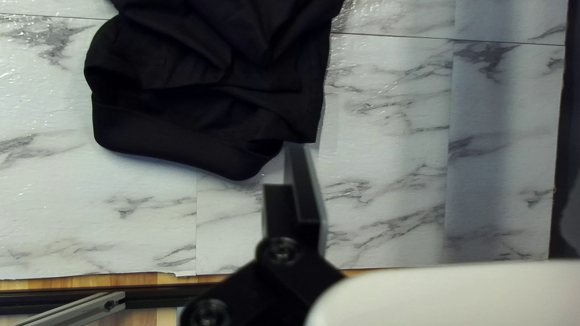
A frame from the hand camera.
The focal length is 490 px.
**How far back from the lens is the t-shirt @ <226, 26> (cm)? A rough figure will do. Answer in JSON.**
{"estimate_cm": 49}

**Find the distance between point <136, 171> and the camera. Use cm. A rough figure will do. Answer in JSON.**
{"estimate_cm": 51}

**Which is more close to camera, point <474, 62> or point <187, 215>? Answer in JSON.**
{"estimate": "point <187, 215>"}

